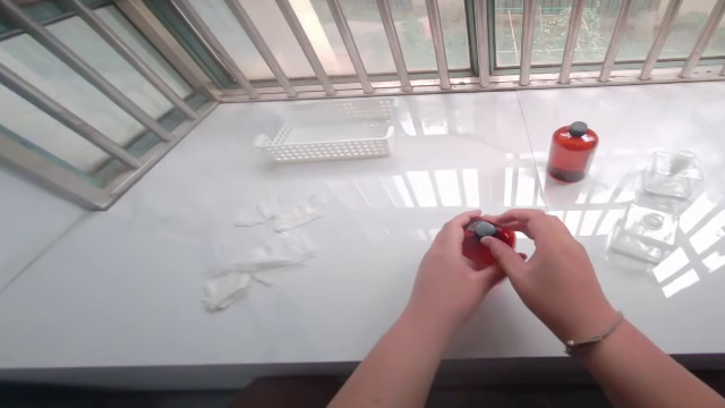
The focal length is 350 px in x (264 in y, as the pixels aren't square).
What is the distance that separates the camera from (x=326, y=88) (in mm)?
876

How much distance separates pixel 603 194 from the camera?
1.205 metres

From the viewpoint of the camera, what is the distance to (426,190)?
1.326 m

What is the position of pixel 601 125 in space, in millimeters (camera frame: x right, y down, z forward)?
(661, -263, 831)

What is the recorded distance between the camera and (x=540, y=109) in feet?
2.593

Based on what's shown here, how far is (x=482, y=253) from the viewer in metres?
0.446

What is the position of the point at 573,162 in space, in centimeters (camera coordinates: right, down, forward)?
(33.5, -7.3, 50.9)

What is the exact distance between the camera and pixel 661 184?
0.502 m

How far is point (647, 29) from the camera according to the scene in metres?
4.269

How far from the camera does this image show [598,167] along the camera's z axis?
111.1 cm

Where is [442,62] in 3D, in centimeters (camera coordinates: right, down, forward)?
(16.6, -41.4, 71.6)

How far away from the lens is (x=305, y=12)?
193.3 centimetres
